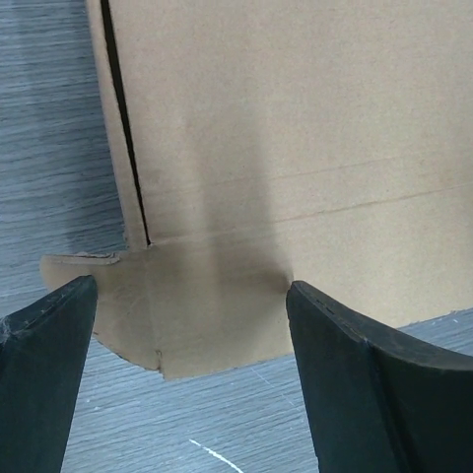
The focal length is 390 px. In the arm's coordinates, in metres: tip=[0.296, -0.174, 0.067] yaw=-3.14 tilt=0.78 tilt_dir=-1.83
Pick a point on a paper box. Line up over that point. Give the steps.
Paper box: pixel (314, 142)
Going straight down, the gripper lands at: (188, 282)
Offset right in the picture ≈ 0.046 m
Offset up in the picture ≈ 0.054 m
Picture right, in the arm's axes = (cos(yaw), sin(yaw)) = (cos(-3.14), sin(-3.14)) = (-1.000, -0.002)
Picture up, in the arm's axes = (-sin(yaw), cos(yaw)) = (0.002, -1.000)
Move = offset right × picture right + offset up × picture up = 0.046 × (-1.000, -0.002) + 0.054 × (0.002, -1.000) = (-0.046, -0.054) m
Target = tip + move = (0.296, -0.174) + (-0.046, -0.054) = (0.250, -0.228) m
Length of the move = √((-0.046)² + (-0.054)²) = 0.071 m
Already lined up (within 0.02 m)? 0.071 ≥ 0.02, so no
